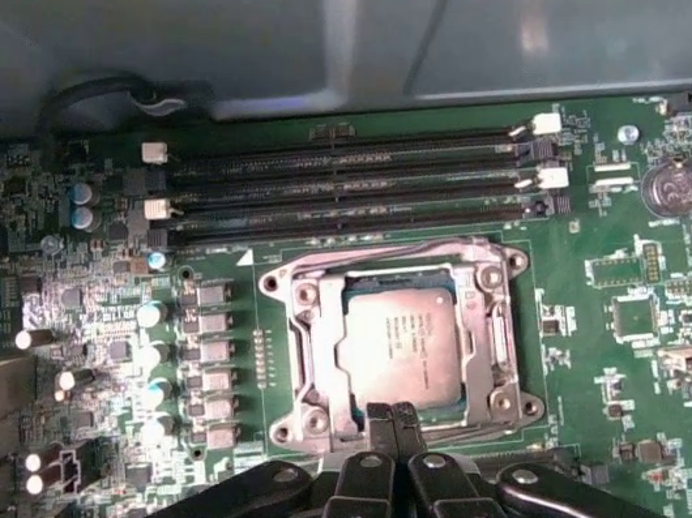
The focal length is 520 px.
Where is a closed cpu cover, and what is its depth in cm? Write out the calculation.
Pixel: (317, 350)
Opposite edges: (290, 356), (512, 333)
Apparent size = sqrt((512 - 290)**2 + (356 - 333)**2) = 223 px
Physical size ~ 8.3 cm
Depth = focal length * physical size / apparent size = 520 * 8.3 / 223 = 19.4 cm
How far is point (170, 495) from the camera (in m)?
0.188
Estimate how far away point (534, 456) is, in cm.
19.0
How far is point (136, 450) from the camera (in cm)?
18.9
